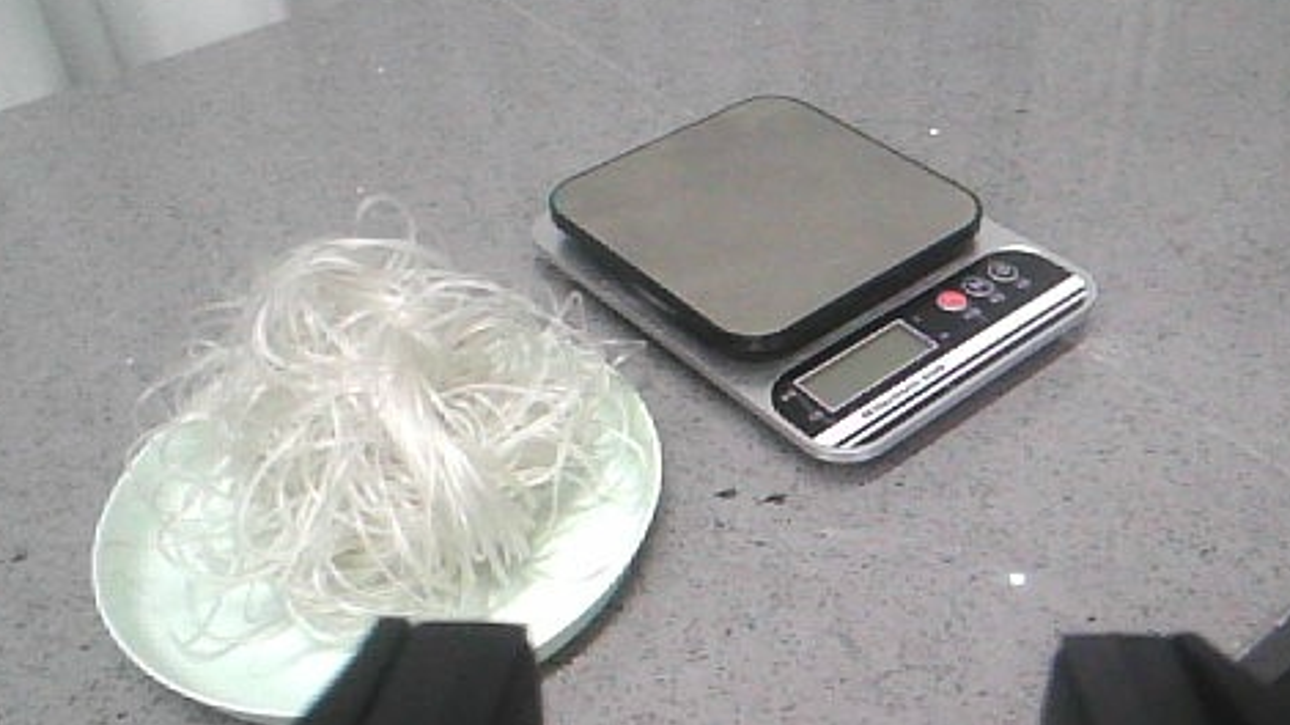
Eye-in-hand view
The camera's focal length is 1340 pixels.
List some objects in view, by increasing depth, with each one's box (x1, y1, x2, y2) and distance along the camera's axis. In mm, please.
1. white string bundle: [156, 228, 631, 640]; 404 mm
2. light green plate: [93, 379, 661, 725]; 428 mm
3. digital kitchen scale: [535, 99, 1095, 464]; 502 mm

